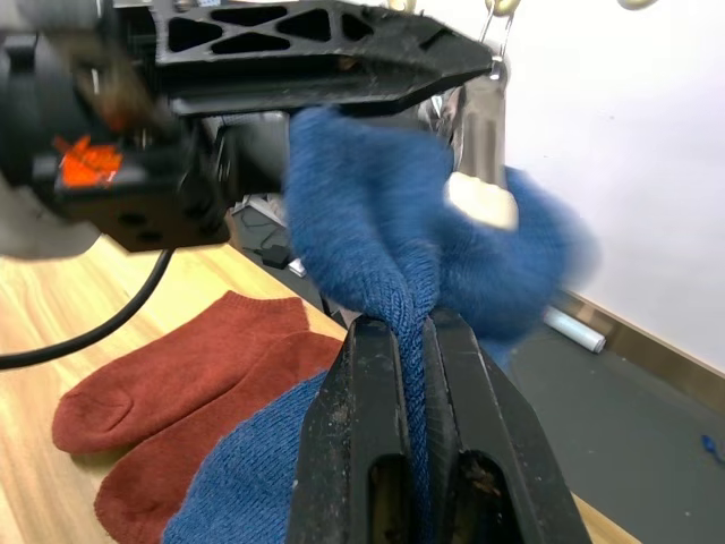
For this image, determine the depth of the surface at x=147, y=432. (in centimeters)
28.9
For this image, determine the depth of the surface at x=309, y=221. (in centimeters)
9.4
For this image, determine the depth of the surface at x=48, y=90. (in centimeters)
9.4
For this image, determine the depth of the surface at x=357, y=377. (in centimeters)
6.8
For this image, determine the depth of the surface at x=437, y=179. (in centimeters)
10.4
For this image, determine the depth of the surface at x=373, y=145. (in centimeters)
10.1
